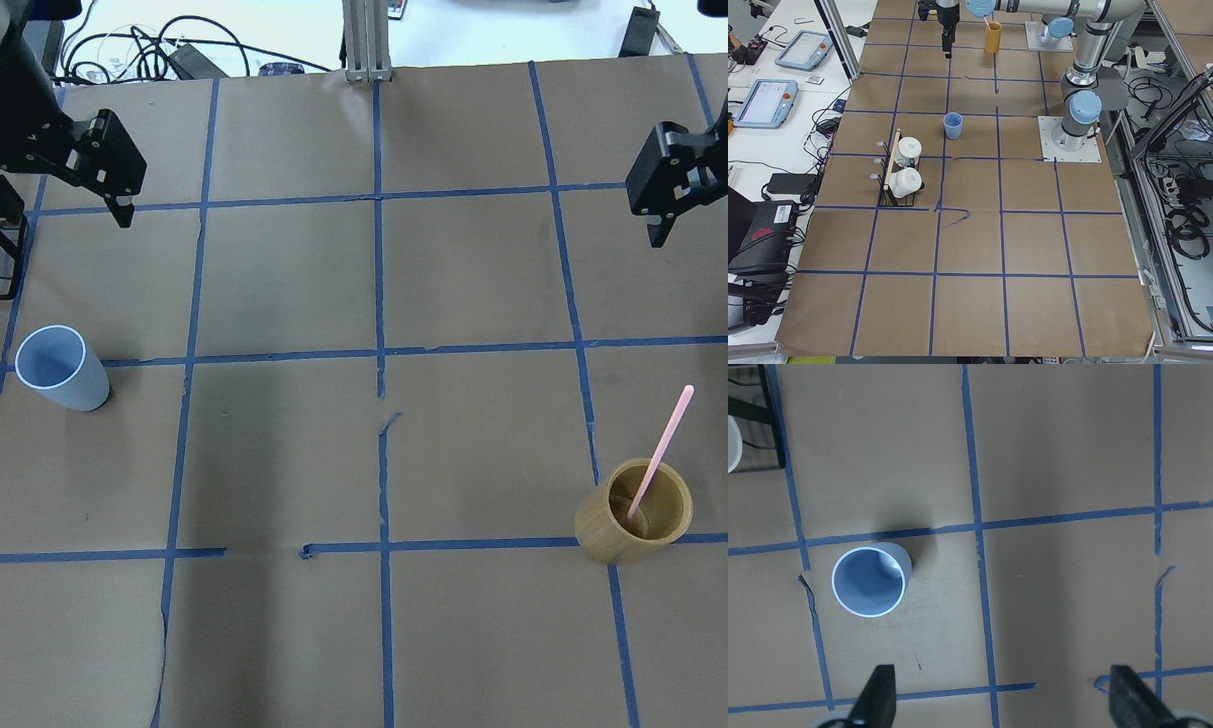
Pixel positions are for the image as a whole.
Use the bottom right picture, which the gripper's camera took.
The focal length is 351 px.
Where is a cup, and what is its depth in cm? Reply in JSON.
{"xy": [870, 579], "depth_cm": 46.1}
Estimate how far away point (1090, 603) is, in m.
0.490
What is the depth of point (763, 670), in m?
0.508
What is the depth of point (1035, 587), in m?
0.487
